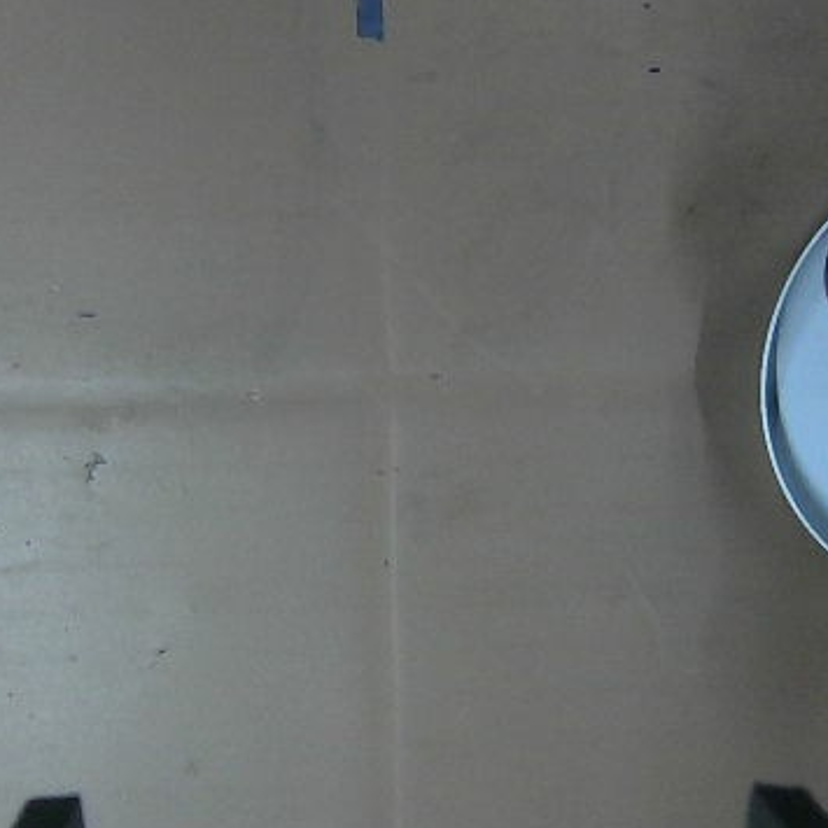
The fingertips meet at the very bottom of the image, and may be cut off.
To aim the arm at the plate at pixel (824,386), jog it seven inches right and two inches up.
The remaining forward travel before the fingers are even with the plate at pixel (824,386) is ten inches.
